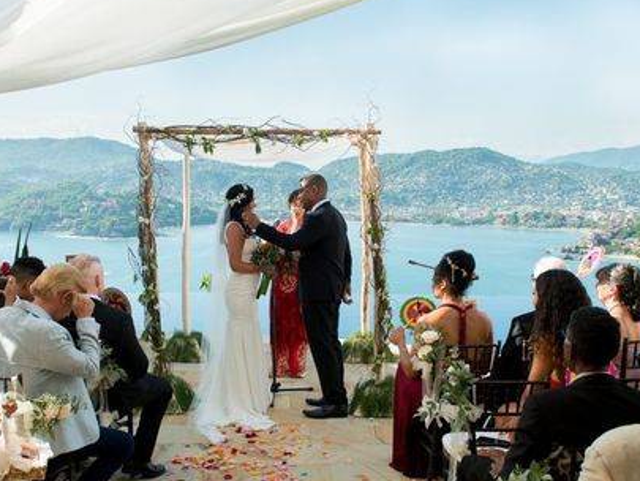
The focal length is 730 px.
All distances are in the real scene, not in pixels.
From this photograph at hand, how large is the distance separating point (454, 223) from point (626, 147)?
13006mm

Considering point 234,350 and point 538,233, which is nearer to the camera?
point 234,350

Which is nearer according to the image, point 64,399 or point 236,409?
point 64,399

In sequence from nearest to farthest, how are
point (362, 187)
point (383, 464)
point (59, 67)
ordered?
point (59, 67) → point (383, 464) → point (362, 187)

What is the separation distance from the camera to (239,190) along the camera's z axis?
6474 mm

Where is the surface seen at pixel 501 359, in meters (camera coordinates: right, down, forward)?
(1.07, 0.71, 4.35)

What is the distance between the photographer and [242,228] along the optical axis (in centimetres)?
649

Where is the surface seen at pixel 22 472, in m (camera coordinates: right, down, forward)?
(-1.18, 0.92, 2.82)

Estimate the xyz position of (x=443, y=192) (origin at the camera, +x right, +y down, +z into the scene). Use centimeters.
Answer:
(211, -83, 1274)

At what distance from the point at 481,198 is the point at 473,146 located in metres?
1.84

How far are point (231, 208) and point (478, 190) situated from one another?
925cm

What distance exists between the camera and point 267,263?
6653 millimetres

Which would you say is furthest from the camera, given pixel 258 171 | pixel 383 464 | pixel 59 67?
pixel 258 171

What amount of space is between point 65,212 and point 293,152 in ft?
11.5

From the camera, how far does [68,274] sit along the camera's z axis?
3.82 metres

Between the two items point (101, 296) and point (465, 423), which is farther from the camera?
point (101, 296)

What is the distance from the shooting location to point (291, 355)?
25.6ft

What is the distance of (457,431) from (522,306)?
1.48 m

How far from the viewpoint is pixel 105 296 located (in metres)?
5.59

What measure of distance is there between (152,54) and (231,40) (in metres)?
0.45

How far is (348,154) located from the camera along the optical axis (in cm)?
837

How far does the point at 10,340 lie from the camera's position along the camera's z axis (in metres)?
3.68

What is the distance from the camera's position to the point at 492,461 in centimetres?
351
